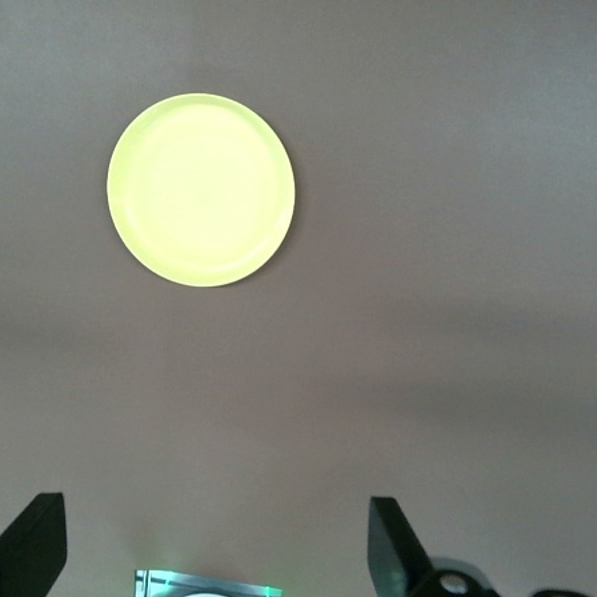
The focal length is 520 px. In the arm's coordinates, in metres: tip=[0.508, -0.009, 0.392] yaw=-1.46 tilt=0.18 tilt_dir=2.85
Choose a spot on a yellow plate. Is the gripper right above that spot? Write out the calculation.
Yellow plate: at (203, 187)
Spot straight below the gripper: (268, 273)
Gap right in the picture ≈ -0.064 m
Gap up in the picture ≈ 0.090 m
Picture right, in the arm's axes = (cos(yaw), sin(yaw)) = (cos(-1.46), sin(-1.46)) = (0.111, -0.994)
Picture up, in the arm's axes = (-sin(yaw), cos(yaw)) = (0.994, 0.111)
Move = gap right · picture right + gap up · picture up = -0.064 · (0.111, -0.994) + 0.090 · (0.994, 0.111) = (0.082, 0.074) m
Goal = tip + move = (0.508, -0.009) + (0.082, 0.074) = (0.590, 0.065) m
Length of the move = √(0.082² + 0.074²) = 0.110 m
Lined up (within 0.02 m)? 0.110 ≥ 0.02, so no
